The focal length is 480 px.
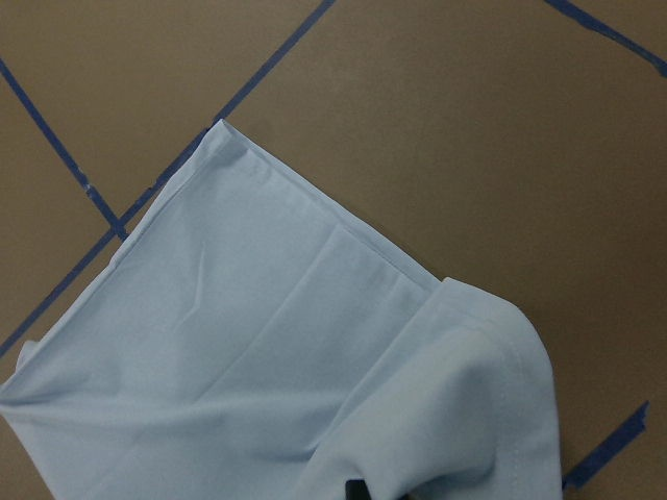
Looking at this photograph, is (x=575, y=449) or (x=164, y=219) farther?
(x=164, y=219)

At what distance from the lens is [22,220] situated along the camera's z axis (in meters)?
0.503

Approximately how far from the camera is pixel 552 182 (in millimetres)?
344

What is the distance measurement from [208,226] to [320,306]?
0.421 feet

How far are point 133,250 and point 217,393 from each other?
0.514 ft

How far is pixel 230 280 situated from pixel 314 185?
0.106m

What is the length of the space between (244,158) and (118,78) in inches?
7.48

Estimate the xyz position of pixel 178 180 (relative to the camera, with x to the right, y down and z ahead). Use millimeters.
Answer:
(-144, -63, 446)

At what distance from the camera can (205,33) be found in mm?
477

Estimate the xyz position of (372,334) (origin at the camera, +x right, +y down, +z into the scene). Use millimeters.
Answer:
(28, 65, 360)

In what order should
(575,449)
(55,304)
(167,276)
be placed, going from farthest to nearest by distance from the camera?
1. (55,304)
2. (167,276)
3. (575,449)

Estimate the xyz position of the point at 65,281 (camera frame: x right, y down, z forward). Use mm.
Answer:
(-262, 32, 467)

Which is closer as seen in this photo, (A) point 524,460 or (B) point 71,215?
(A) point 524,460

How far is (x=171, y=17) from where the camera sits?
0.498 metres

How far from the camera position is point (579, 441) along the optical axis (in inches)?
11.99

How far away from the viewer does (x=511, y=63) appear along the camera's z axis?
37.2 cm

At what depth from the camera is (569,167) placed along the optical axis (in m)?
0.342

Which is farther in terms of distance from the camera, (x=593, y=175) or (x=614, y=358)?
(x=593, y=175)

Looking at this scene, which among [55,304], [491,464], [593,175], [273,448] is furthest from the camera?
[55,304]

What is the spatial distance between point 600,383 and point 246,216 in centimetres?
29.2

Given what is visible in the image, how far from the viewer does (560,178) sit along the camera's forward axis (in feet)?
1.125

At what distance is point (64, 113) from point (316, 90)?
11.47 inches

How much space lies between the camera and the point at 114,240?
459 millimetres
